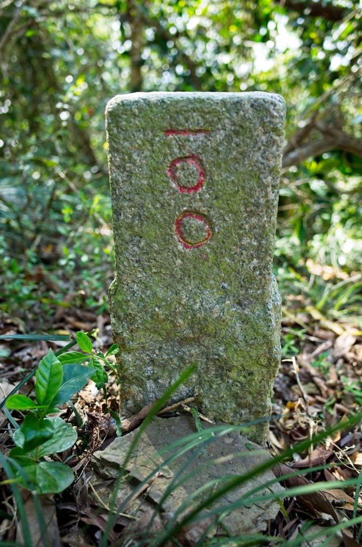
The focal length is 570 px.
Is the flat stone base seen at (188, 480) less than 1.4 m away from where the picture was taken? yep
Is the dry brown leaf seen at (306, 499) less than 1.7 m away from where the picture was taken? yep
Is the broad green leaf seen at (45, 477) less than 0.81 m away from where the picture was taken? yep
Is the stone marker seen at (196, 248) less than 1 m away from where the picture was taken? yep
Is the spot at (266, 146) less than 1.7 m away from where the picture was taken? yep
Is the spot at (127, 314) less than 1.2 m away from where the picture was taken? yep
